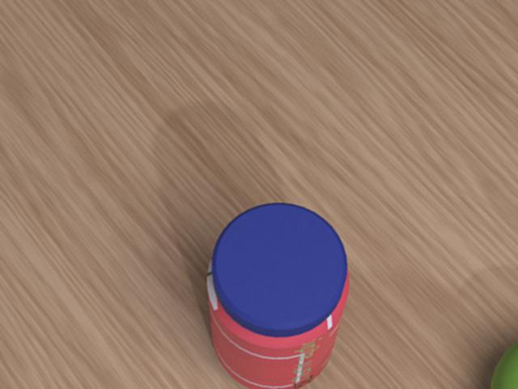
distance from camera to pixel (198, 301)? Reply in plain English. Relative to the camera, pixel (198, 301) sits at a depth of 503 mm.
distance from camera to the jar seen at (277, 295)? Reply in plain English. Relative to the camera, the jar seen at (277, 295) sits at a depth of 395 mm.
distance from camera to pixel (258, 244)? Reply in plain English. Relative to the camera, pixel (258, 244) sits at a depth of 405 mm.
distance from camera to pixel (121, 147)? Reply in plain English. Relative to the camera, pixel (121, 147) sits at a depth of 543 mm.
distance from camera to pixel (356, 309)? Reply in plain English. Relative to the camera, pixel (356, 309) sits at a depth of 502 mm.
